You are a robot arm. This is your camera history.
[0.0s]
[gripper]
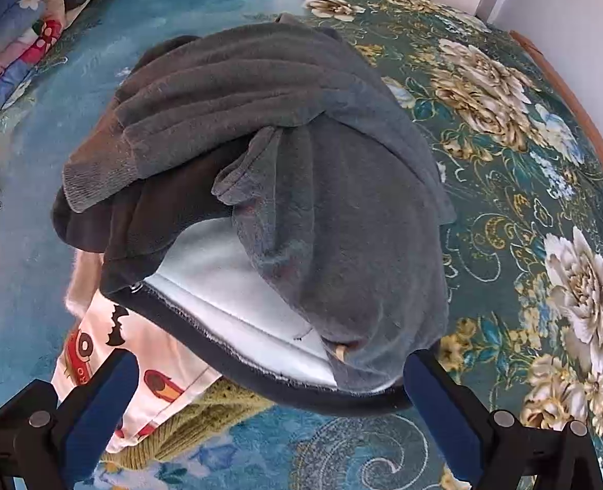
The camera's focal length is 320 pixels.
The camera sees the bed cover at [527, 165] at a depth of 524 mm.
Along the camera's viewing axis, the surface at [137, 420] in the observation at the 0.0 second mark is 202 mm out.
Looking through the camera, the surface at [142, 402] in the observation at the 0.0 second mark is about 197 mm away.
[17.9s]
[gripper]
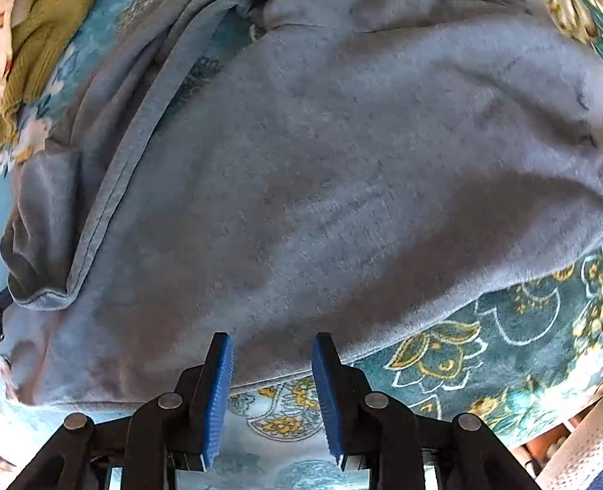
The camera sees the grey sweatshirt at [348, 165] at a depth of 168 mm.
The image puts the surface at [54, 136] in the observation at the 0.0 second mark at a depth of 409 mm.
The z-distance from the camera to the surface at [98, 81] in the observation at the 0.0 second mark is 472 mm.
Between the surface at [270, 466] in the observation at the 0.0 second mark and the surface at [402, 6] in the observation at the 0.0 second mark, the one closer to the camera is the surface at [270, 466] in the observation at the 0.0 second mark.
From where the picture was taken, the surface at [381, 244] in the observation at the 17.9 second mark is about 165 mm away.
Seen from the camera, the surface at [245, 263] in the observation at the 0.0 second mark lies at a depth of 184 mm.
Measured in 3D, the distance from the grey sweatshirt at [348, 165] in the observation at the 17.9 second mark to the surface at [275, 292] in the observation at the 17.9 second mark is 80 mm.
